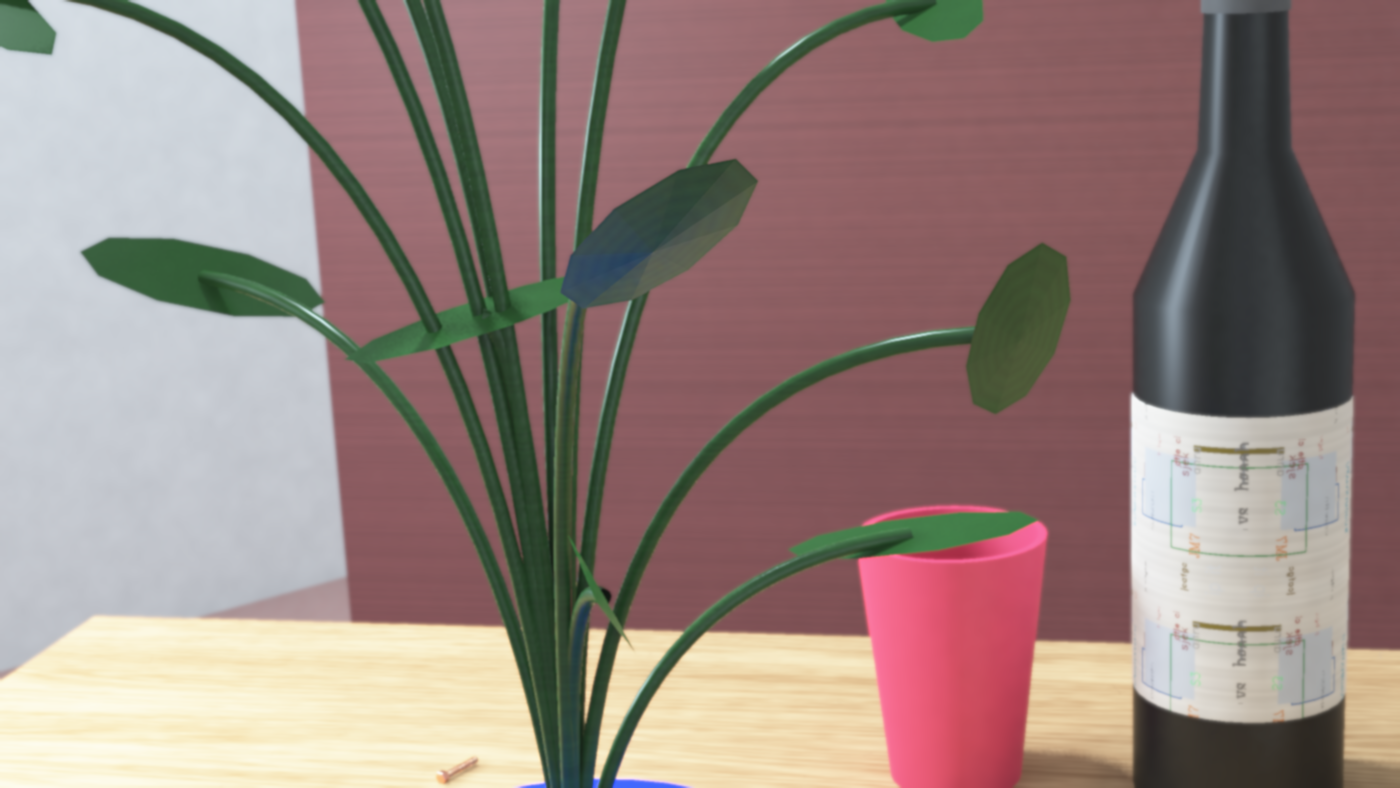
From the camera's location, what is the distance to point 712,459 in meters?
0.473

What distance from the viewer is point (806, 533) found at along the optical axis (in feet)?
4.276

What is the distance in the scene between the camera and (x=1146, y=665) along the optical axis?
746 millimetres

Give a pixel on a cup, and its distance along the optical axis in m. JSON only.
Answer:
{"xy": [955, 654], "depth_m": 0.747}

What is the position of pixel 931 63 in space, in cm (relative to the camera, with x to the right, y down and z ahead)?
(13.7, -19.5, 121.9)

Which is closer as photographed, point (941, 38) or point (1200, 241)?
point (941, 38)

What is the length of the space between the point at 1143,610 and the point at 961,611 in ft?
0.217

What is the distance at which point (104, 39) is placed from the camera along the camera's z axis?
11.511ft

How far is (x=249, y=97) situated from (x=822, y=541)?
10.928 feet

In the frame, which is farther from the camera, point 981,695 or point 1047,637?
point 1047,637

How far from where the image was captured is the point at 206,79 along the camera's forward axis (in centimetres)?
364.1

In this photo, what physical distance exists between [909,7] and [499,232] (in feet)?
2.702

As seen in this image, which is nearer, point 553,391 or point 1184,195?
point 553,391

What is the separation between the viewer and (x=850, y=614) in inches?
51.57

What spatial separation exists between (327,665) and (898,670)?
30.3 cm

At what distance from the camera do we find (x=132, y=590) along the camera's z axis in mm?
3689

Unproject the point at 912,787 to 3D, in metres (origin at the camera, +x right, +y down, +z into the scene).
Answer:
(0.080, 0.148, 0.774)

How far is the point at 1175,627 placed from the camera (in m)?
0.729
